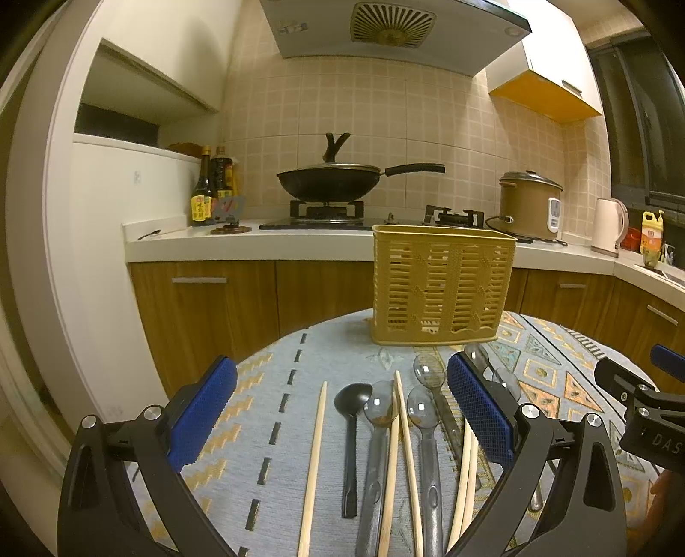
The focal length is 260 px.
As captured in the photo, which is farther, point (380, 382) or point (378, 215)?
point (378, 215)

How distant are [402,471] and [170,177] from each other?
88.6 cm

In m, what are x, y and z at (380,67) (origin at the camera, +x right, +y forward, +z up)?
(0.166, 0.850, 0.943)

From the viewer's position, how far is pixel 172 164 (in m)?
0.640

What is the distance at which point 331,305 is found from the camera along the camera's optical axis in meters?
0.546

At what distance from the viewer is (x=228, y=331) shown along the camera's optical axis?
555 mm

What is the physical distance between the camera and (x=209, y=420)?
0.257 ft

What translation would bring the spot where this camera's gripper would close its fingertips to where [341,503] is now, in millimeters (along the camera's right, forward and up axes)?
(0, 2, -113)

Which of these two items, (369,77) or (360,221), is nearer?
(360,221)

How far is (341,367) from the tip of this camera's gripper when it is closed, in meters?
0.167

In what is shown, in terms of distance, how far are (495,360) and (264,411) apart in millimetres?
271

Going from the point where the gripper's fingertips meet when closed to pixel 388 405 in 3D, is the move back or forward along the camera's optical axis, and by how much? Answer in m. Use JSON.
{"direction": "forward", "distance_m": 0.096}

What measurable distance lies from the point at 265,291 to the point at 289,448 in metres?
0.387

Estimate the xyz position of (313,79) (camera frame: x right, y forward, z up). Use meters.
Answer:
(-0.121, 0.866, 0.867)

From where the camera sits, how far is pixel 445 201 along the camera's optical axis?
1037 millimetres

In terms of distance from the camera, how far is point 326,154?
709 mm

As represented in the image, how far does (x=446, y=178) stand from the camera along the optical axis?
1.007 m

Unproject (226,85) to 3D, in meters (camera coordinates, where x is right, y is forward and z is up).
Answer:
(-0.521, 0.848, 0.892)

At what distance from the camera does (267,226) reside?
570 millimetres

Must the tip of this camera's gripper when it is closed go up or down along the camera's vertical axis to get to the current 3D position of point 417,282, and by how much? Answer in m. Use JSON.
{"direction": "up", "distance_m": 0.037}

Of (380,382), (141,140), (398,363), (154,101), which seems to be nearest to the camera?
(380,382)

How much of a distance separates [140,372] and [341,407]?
623 millimetres

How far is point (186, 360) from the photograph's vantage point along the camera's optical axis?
58.1 cm

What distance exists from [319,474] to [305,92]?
47.18 inches

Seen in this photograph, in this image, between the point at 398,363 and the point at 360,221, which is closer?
the point at 398,363

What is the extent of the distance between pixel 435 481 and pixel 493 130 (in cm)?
133.3

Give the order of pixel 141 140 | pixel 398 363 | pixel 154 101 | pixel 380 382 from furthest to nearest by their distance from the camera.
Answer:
pixel 141 140 → pixel 154 101 → pixel 398 363 → pixel 380 382
